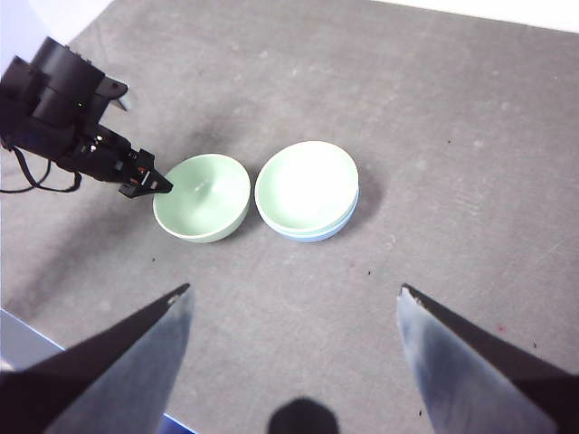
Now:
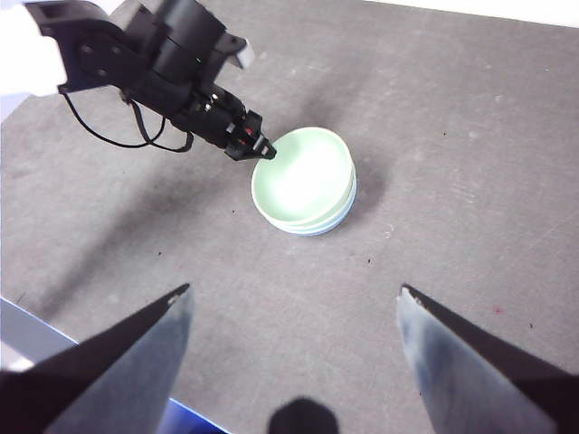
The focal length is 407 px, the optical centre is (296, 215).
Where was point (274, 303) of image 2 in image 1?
[271, 315]
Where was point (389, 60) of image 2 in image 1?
[393, 62]
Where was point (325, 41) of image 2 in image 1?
[327, 41]
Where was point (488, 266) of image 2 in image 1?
[492, 281]
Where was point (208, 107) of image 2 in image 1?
moved
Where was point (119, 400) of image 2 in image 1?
on the gripper
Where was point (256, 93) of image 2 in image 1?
[255, 94]
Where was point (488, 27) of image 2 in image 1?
[496, 31]
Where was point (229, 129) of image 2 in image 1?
moved
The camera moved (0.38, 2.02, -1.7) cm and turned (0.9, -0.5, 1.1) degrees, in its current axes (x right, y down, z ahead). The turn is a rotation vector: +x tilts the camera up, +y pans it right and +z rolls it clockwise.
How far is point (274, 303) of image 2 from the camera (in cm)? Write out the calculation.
In image 1: (271, 315)
Lens distortion: small
With the camera's turn undone = (271, 315) rotated by (-0.9, 0.5, -1.1) degrees = (276, 322)
Shift in y = 322 - 303 = 19 px
Pixels from centre = 322 - 215 = 107 px
Depth = (focal length * move down - pixels from centre * move ahead) / shift = (407 * 2.02 - 107 * (-1.7)) / 19 = (822.14 - (-181.9)) / 19 = 1004.04 / 19 = 52.8 cm
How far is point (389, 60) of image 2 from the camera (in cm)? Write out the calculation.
In image 1: (393, 62)
Lens distortion: small
With the camera's turn undone = (393, 62) rotated by (-0.9, 0.5, -1.1) degrees = (393, 67)
Shift in y = 67 - 60 = 7 px, too small to triangulate
Depth ~ 70.7 cm
